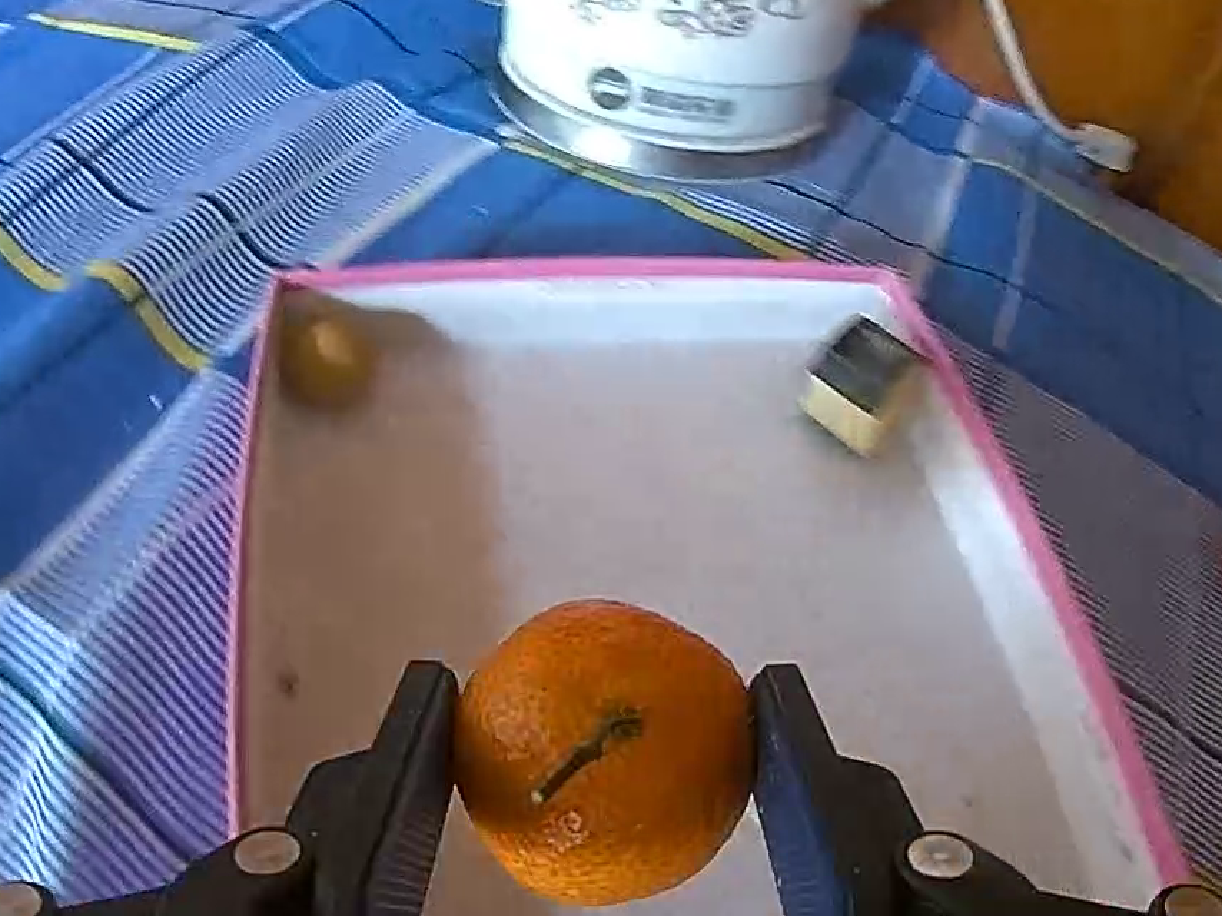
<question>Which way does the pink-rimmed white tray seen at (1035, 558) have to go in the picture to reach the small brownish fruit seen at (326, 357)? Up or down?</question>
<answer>up</answer>
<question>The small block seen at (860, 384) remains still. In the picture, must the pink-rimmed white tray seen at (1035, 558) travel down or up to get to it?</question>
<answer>up</answer>
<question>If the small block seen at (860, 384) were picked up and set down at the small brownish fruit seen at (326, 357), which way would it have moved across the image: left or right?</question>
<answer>left</answer>
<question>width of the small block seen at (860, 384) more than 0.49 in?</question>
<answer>yep</answer>
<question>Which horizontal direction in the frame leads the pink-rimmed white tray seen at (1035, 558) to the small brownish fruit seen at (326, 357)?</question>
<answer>left</answer>
